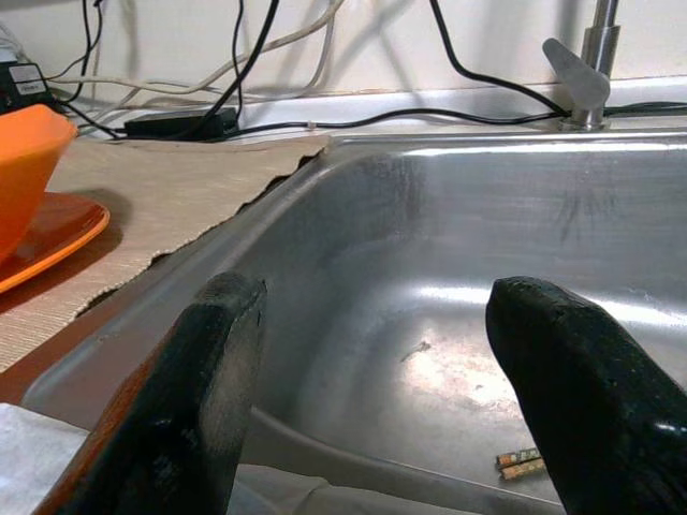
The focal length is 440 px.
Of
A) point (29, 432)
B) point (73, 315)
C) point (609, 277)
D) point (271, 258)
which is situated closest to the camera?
point (29, 432)

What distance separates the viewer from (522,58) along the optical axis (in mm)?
461

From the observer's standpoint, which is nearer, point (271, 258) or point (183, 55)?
point (271, 258)

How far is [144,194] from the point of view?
34.8 centimetres

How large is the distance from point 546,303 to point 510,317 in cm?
1.3

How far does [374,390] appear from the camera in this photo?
1.240ft

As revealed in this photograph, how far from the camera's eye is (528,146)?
403 millimetres

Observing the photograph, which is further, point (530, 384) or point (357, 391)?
point (357, 391)

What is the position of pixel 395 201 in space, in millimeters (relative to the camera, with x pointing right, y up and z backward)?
(50, 51, -431)

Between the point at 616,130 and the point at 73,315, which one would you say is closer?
the point at 73,315

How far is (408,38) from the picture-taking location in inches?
18.98

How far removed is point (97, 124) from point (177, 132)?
6.42 inches

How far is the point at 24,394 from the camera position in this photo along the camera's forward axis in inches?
5.78

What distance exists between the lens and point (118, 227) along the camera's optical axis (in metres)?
0.282

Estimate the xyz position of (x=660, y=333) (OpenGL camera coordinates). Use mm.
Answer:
(303, -77, -412)

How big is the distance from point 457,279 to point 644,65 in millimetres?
285

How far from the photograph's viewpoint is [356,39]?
1.628ft

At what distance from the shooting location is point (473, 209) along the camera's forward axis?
1.425 feet

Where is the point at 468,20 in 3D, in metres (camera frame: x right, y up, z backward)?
(0.131, 0.247, -0.457)

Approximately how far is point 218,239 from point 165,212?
6.8cm

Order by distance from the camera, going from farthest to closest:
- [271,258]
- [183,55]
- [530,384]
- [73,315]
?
1. [183,55]
2. [271,258]
3. [73,315]
4. [530,384]

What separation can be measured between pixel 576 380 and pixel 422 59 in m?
0.487

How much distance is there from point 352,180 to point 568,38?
272 mm
